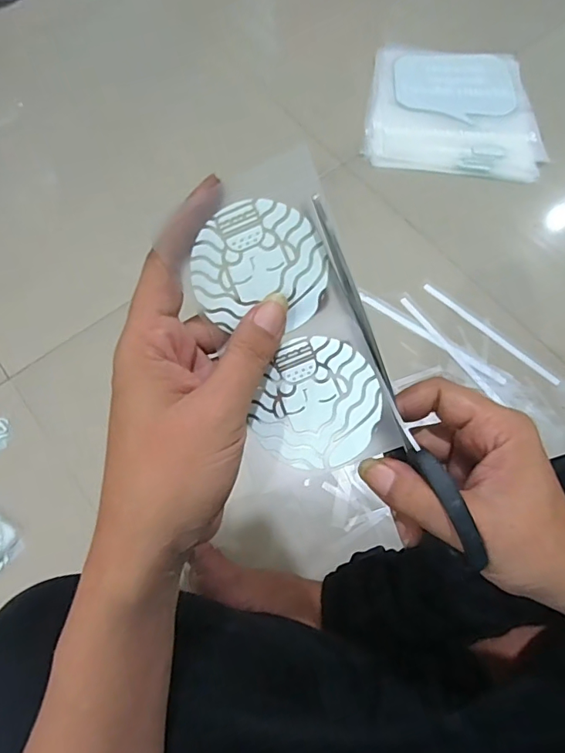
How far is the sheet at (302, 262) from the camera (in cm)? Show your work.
Edges: (237, 176), (340, 470)
Real size ≈ 15.7 cm
Size in the image = √((340 - 237)² + (470 - 176)²) = 312 px
Focal length ≈ 490 px
Distance = focal length · real size / size in the image = 490 · 15.7 / 312 = 24.7 cm
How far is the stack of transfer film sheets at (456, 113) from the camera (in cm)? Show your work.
Edges: (364, 132), (540, 133)
Real size ≈ 29.8 cm
Size in the image = √((540 - 364)² + (133 - 132)²) = 176 px
Distance = focal length · real size / size in the image = 490 · 29.8 / 176 = 83.0 cm
